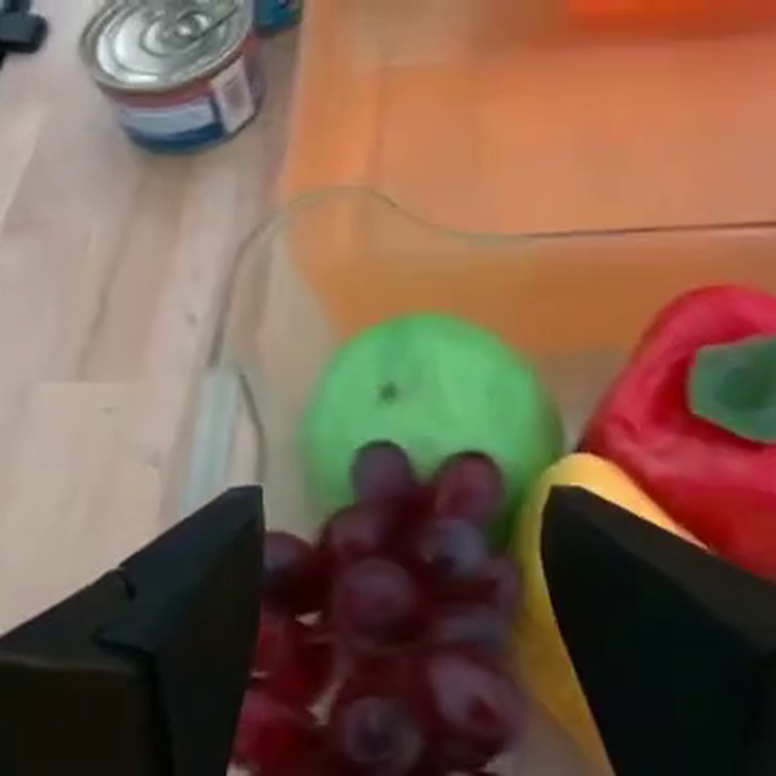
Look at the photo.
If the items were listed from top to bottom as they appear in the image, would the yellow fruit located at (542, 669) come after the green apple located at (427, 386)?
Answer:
yes
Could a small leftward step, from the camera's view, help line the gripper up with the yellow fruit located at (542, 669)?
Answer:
no
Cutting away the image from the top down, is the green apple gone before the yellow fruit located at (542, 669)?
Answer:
yes
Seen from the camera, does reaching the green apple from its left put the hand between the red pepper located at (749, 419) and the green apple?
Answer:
no
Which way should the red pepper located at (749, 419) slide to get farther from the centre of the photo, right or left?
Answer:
right
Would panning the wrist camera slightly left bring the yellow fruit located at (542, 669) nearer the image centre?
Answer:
no
